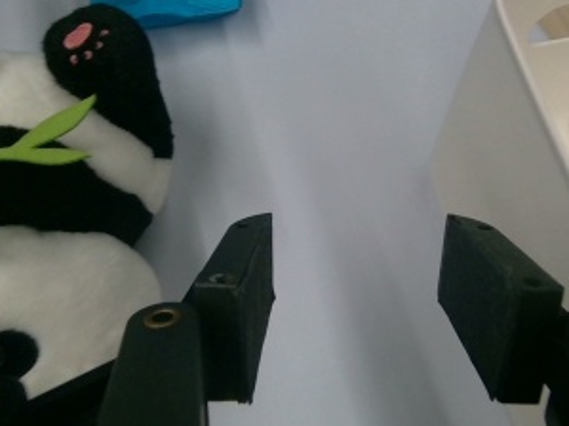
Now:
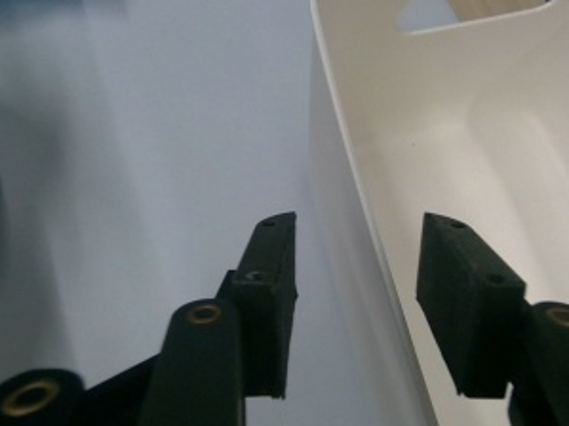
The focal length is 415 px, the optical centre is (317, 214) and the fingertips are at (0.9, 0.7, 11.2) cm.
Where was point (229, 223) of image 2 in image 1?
[351, 219]
